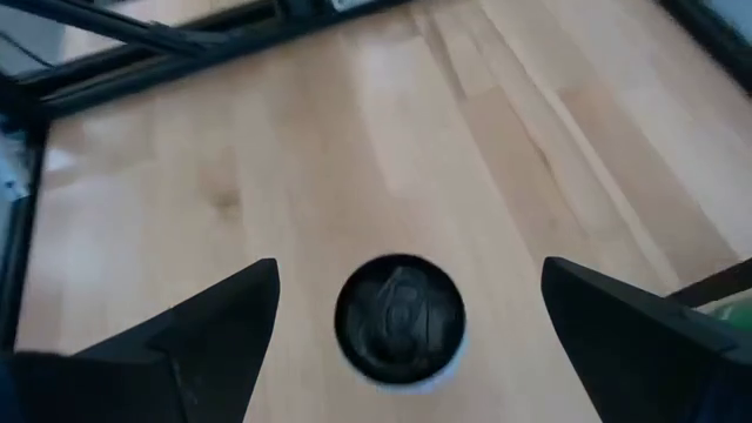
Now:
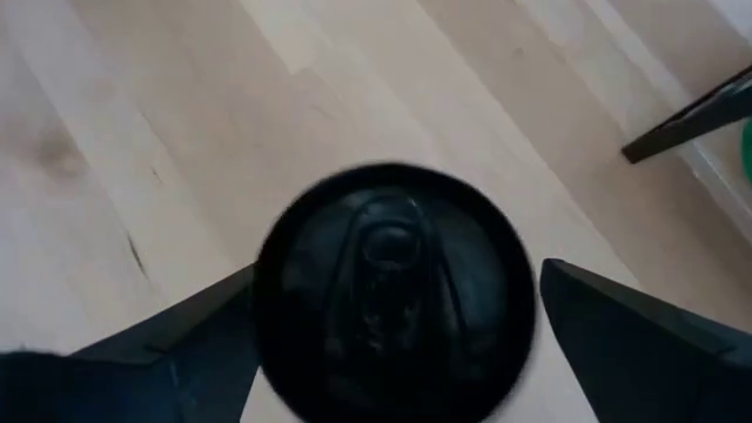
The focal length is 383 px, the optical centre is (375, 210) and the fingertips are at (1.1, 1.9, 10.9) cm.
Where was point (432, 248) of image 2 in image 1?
[421, 301]
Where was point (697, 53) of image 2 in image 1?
[696, 257]
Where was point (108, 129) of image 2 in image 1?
[264, 199]
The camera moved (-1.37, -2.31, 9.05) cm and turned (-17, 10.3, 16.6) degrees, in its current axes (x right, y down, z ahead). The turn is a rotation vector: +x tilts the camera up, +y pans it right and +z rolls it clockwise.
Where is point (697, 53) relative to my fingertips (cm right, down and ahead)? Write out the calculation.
In image 1: (696, 257)
Lens distortion: small
With the camera's turn undone = (696, 257) rotated by (17, -10.3, -16.6) degrees = (588, 67)
Disparity in x = 588 − 697 = -109 px
Pixels from centre = 588 − 375 = 213 px
Depth = (focal length × move right − pixels from centre × move ahead) / disparity = (383 × (-1.37) − 213 × 9.05) / (-109) = (-524.71 − 1927.65) / (-109) = -2452.36 / (-109) = 22.5 cm
Right of the camera ≈ 19.1 cm
Down from the camera ≈ -9.4 cm
From the fingertips = (right, down, depth) − fingertips = (19.1, -9.4, 22.5) − (1.1, 1.9, 10.9) = (18.0, -11.3, 11.6) cm
Would the fingertips close on that exact spot? no
